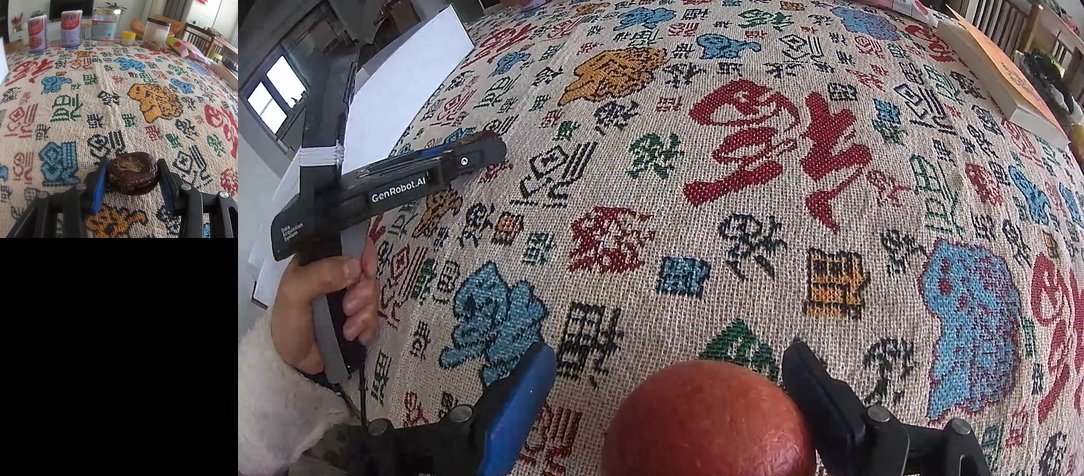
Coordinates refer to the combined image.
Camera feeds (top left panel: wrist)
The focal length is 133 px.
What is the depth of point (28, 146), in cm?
11.7
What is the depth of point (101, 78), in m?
0.219
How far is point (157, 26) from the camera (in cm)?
34.0
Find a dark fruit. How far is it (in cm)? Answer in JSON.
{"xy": [133, 172], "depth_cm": 9.7}
